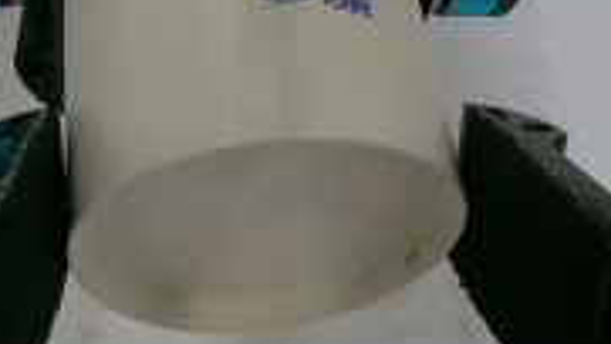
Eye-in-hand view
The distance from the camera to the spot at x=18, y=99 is 237 millimetres.
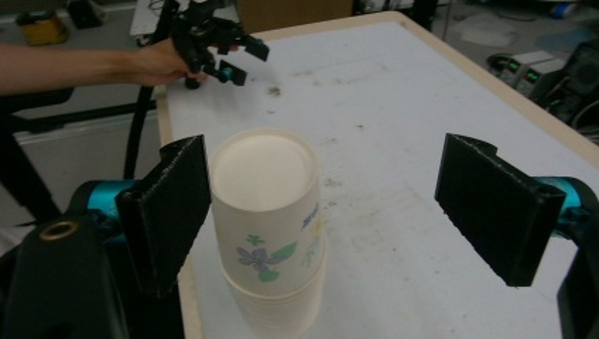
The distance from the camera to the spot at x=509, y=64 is 1614 millimetres.
